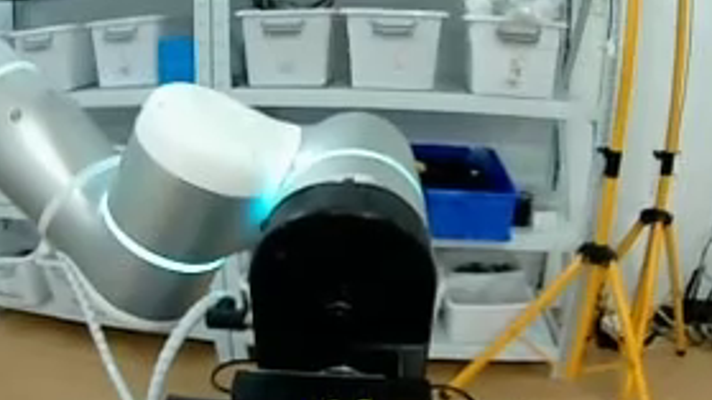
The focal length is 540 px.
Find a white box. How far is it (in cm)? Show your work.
Pixel: (389, 39)
Opposite edges: (350, 48), (437, 48)
Span in pixels = 437 − 350 = 87 px
Physical span ≈ 24.5 cm
Distance from the camera = focal length × physical span / span in pixels = 540 × 24.5 / 87 = 152.1 cm
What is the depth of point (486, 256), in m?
2.031
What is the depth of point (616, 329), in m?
1.941
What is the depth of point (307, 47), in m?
1.510
